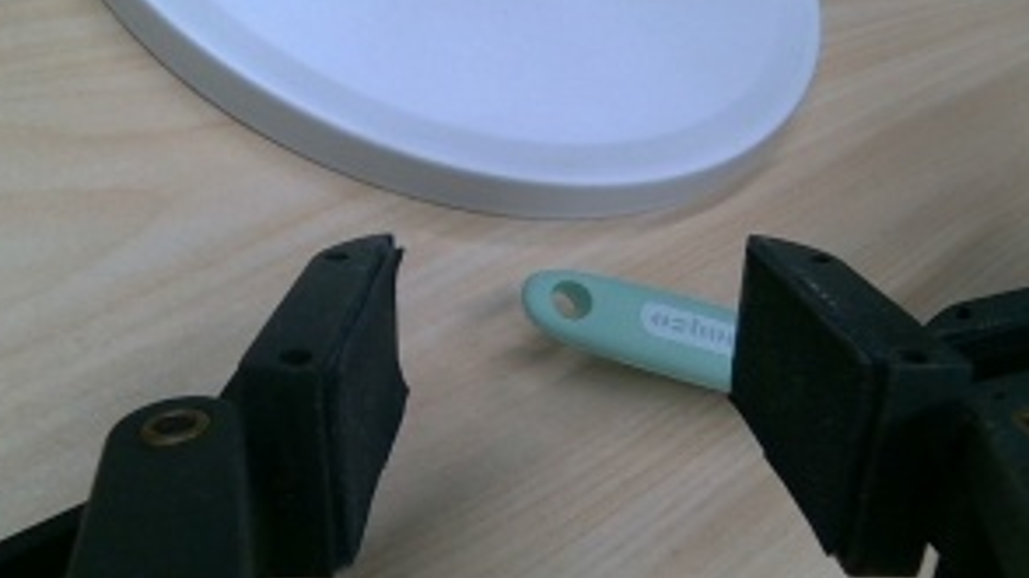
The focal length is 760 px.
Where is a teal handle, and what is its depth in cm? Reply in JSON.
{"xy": [638, 324], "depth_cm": 14.3}
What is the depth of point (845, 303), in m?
0.09
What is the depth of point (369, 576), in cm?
12.3
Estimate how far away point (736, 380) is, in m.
0.11
